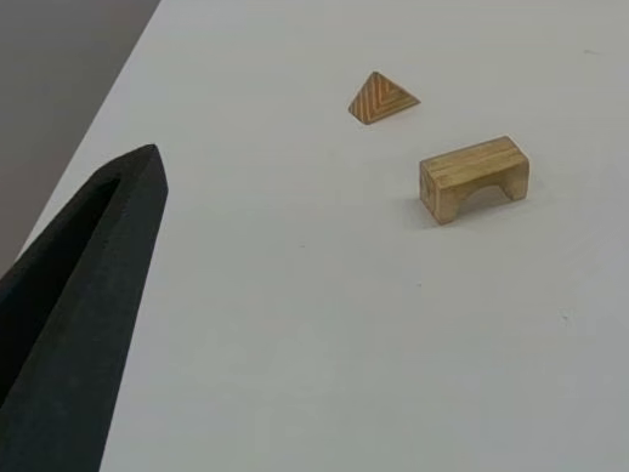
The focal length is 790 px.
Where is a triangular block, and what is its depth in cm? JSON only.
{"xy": [383, 97], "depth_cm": 55.7}
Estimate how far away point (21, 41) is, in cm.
80.2
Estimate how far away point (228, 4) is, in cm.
68.8
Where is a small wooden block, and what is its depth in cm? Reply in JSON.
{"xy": [491, 164], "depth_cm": 46.9}
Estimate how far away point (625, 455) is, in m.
0.36
